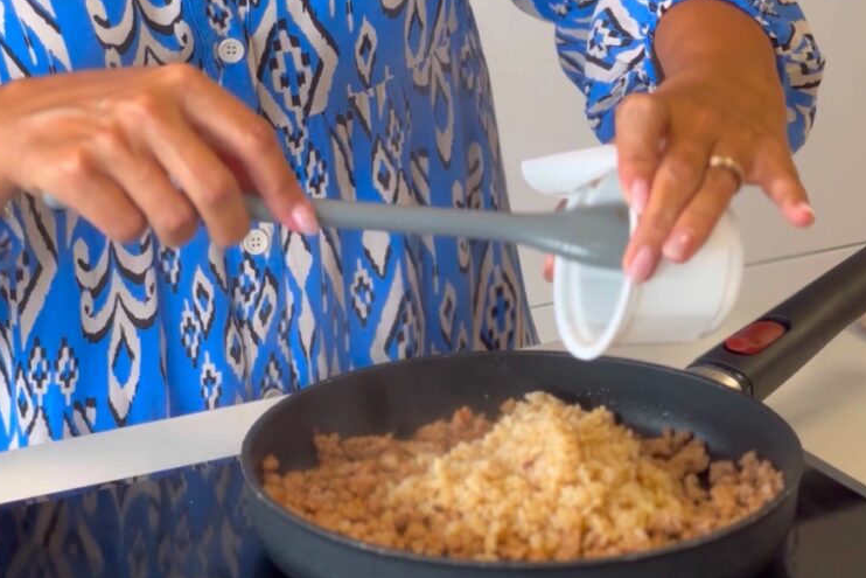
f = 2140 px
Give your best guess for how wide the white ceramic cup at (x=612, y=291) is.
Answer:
Maybe 0.102 meters.
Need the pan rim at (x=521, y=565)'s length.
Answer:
Probably 0.249 meters.
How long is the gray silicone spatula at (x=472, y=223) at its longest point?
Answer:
0.279 meters, roughly.
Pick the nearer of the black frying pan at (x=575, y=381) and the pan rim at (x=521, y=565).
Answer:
The nearer one is the pan rim.
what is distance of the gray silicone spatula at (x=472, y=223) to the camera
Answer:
1.016 meters from the camera.
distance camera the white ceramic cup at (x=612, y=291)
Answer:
Estimated at 1.073 meters.
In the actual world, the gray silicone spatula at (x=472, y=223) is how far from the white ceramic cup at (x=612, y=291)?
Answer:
My estimate is 0.095 meters.
